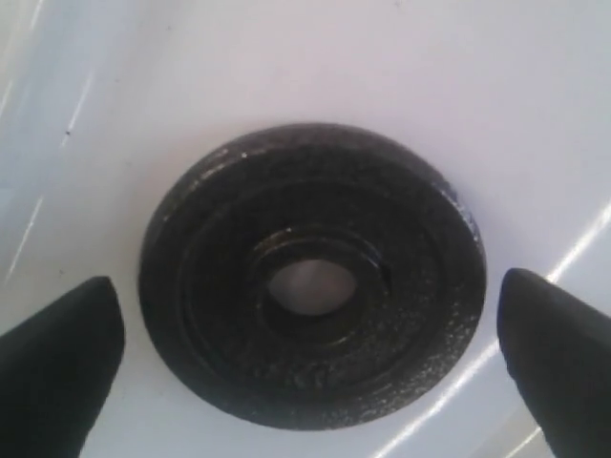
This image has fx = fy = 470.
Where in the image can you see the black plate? (314, 277)
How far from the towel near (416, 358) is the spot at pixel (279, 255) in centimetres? towel not found
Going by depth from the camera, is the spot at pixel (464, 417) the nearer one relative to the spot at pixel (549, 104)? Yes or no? no
